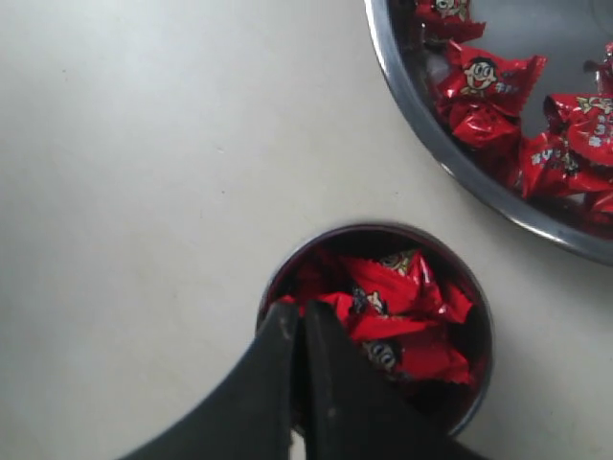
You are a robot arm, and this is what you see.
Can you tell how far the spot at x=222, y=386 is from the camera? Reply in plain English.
I'd estimate 7.8 cm.

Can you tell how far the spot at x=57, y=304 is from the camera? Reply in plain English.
I'd estimate 22.4 cm.

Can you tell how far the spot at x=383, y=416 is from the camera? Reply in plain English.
I'd estimate 7.0 cm.

